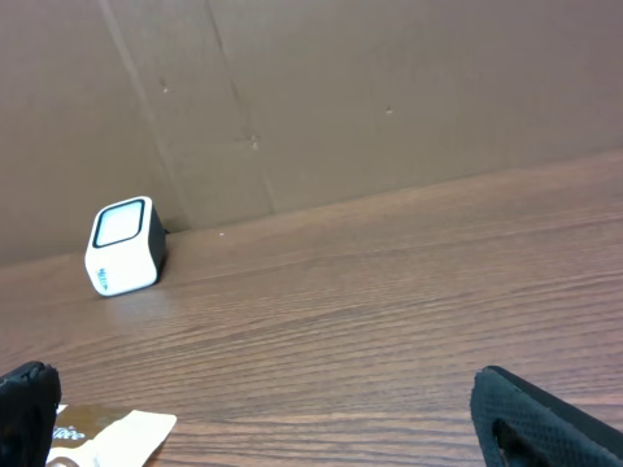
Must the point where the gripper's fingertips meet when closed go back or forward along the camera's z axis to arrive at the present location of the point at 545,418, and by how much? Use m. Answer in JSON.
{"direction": "back", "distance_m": 0.020}

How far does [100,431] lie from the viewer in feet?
1.056

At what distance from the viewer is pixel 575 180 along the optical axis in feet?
1.732

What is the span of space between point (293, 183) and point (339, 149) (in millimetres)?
86

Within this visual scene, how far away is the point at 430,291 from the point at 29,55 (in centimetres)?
63.7

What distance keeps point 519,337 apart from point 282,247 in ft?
0.998

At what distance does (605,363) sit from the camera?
0.978 ft

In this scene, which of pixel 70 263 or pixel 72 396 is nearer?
pixel 72 396

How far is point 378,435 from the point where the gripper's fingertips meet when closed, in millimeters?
222

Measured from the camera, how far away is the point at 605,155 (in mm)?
567

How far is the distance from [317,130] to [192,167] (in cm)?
20.2

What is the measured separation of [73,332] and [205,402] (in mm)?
250

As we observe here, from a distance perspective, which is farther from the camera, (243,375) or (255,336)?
(255,336)

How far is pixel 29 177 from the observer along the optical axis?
0.680 m

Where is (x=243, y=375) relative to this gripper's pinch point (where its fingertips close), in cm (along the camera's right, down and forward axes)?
(-5.1, 8.9, 26.8)

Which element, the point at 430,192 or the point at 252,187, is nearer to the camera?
the point at 430,192

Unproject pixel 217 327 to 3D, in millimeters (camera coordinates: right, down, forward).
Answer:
(-99, 98, 433)

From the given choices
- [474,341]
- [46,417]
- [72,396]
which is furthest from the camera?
[72,396]

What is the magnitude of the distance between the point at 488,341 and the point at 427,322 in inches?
1.99

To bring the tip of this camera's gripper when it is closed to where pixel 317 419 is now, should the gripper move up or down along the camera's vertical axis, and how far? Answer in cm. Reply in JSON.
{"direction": "down", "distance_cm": 10.0}

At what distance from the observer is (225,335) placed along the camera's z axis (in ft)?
1.375

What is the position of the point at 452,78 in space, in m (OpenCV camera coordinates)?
(0.177, -0.197, 0.550)

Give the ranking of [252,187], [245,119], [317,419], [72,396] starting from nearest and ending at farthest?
[317,419] → [72,396] → [245,119] → [252,187]

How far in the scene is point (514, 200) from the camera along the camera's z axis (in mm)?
523

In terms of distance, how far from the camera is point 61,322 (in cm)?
51.9

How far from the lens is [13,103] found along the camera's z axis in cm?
61.6

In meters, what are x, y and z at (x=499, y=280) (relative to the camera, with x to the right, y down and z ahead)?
(0.169, 0.043, 0.398)
